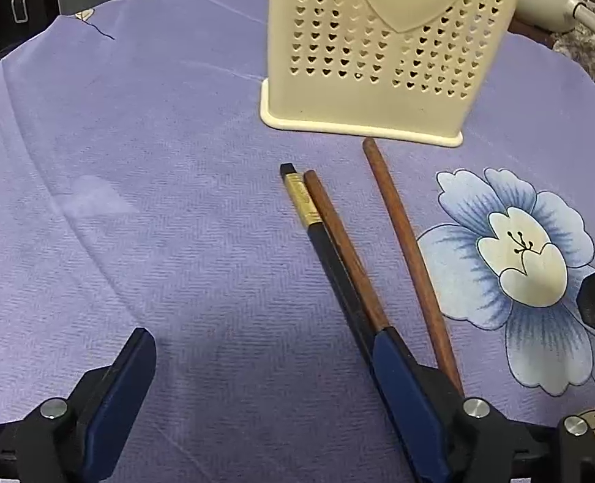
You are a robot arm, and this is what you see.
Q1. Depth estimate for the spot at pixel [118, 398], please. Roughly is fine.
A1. about 8 centimetres

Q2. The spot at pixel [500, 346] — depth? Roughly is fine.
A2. about 14 centimetres

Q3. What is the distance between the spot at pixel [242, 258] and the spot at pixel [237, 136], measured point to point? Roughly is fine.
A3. about 8 centimetres

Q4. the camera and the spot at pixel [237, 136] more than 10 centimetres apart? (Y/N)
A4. Y

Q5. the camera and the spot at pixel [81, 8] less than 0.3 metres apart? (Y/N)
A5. N

